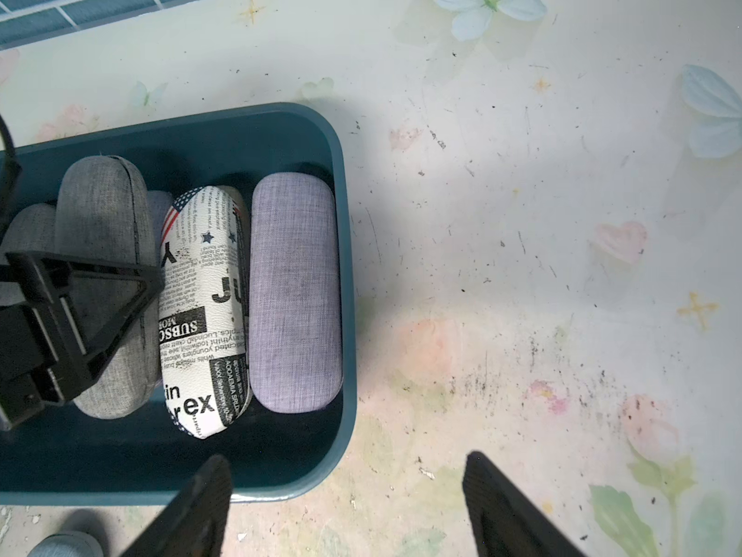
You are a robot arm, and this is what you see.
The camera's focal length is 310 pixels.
If the end effector should aim straight at the grey case at 102,230, what in-plane move is needed, in cm? Round it. Format: JSON Count left and down as positive.

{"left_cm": 16, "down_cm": -3}

Would the gripper have to move left or right to meet the newspaper-print case at 205,308? Format: JSON

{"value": "left"}

Give the along-axis distance from the fingertip plane to the lavender case at 297,299. I need it in cm. Round it. Format: JSON

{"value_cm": 12}

Relative to my fingertips, how far to the side is the lavender case at 297,299, in cm? Round it. Format: JSON Positive means left.

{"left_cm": 3}

How far must I push the gripper forward so the fingertips line up with the newspaper-print case at 205,308, in cm? Round it. Format: JSON

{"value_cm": 12}

